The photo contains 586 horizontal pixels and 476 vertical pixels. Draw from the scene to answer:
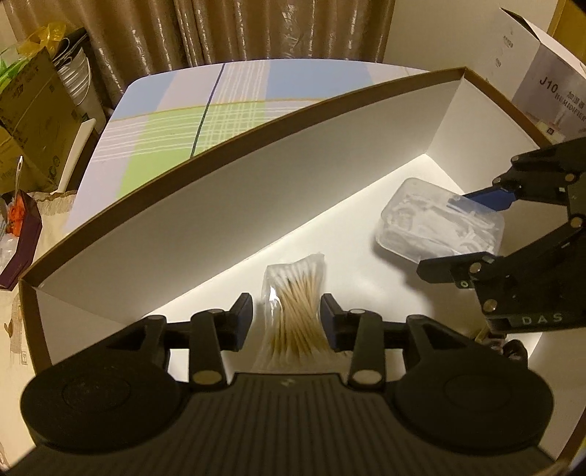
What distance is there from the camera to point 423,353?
66mm

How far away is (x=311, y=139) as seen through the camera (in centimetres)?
14.8

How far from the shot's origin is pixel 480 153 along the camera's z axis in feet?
0.674

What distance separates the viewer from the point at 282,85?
0.321 m

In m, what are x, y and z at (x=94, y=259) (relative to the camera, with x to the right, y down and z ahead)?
(-0.099, 0.012, 0.112)

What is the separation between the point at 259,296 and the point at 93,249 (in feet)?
0.407

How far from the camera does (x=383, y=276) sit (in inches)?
8.22

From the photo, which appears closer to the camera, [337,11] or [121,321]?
[121,321]

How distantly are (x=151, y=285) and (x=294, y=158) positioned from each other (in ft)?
0.400

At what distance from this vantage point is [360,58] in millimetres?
1114

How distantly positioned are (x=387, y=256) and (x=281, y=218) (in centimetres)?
9.3

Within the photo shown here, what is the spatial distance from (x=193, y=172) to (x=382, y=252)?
0.163m

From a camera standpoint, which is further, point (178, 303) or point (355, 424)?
point (178, 303)

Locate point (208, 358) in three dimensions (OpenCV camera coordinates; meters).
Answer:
(-0.023, 0.034, 0.068)

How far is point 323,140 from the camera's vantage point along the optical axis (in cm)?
15.5

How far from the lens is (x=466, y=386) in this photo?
50 mm

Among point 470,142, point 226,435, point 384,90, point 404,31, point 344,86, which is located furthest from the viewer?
point 404,31

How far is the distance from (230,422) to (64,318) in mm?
137

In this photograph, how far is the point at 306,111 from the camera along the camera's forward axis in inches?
5.22

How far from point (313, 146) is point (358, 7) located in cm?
121.0

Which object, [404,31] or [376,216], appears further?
[404,31]

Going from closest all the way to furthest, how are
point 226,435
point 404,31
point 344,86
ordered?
point 226,435 < point 344,86 < point 404,31

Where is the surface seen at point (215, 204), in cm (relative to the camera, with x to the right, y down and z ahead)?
(-4.1, -1.6, 14.2)
